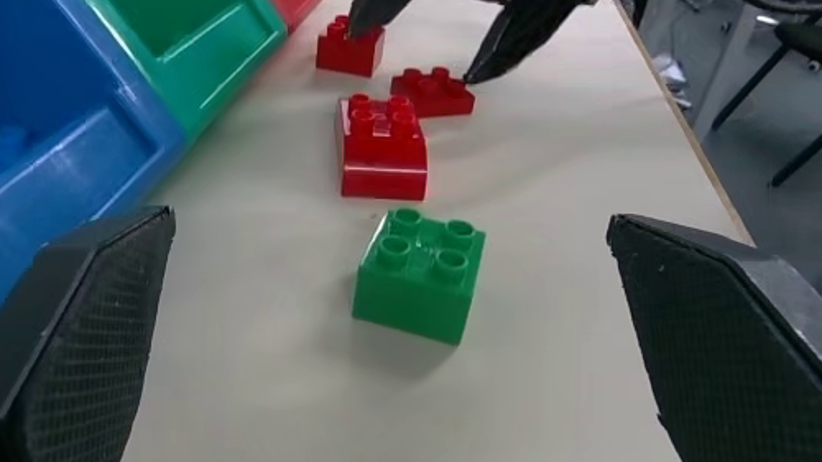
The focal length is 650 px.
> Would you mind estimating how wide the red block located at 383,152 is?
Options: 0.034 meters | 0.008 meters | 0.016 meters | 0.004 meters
0.034 meters
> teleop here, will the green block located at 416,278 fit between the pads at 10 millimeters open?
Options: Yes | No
No
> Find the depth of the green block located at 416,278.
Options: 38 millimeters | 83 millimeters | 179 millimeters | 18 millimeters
179 millimeters
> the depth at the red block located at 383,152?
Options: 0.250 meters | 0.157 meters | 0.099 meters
0.250 meters
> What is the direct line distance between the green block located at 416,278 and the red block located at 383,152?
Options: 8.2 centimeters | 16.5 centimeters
8.2 centimeters
